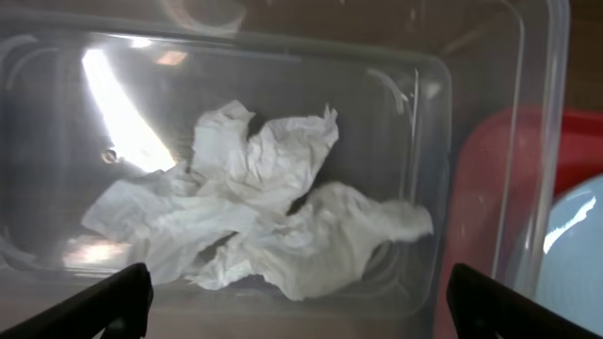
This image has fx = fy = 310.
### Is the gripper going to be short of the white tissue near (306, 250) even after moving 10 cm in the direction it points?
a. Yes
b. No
b. No

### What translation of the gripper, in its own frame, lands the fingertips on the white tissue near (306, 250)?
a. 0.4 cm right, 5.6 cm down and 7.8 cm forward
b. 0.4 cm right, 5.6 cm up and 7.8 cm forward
a. 0.4 cm right, 5.6 cm down and 7.8 cm forward

